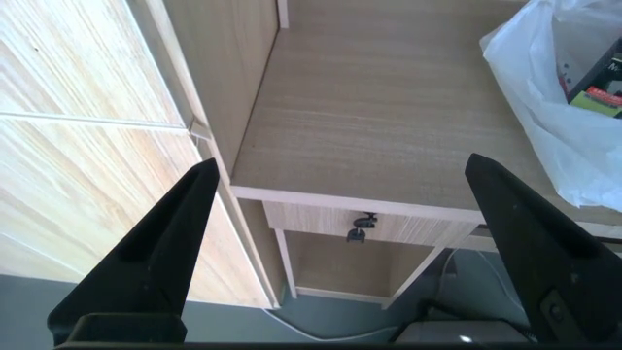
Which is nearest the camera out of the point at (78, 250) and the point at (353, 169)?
The point at (353, 169).
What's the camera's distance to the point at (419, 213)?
About 34.0 centimetres.
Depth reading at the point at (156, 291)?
About 8.2 centimetres.
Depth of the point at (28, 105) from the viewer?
About 24.5 centimetres.
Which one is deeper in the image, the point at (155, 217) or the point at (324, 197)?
The point at (324, 197).
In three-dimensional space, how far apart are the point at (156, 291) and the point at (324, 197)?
About 26.0 centimetres.
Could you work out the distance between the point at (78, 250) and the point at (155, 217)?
About 58.9 centimetres.
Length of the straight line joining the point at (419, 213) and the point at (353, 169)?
About 8.5 centimetres.
